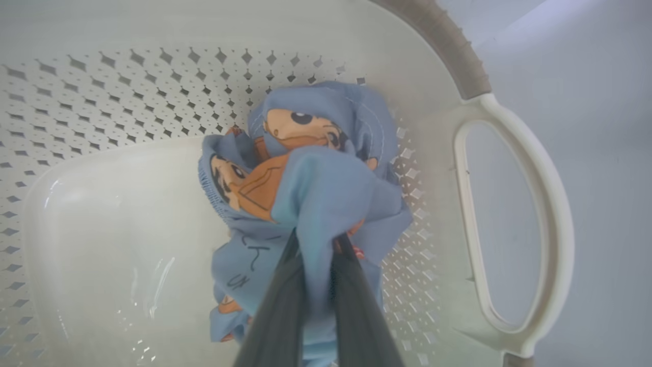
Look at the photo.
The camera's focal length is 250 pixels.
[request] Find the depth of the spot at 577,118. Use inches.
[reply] Approx. 12.9 in
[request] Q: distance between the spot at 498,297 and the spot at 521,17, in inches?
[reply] Approx. 14.0 in
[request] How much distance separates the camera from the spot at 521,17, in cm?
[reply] Approx. 30.8 cm
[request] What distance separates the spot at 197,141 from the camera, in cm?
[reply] Approx. 21.5 cm
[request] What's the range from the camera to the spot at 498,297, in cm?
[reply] Approx. 28.5 cm
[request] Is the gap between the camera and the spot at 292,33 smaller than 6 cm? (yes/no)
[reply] No
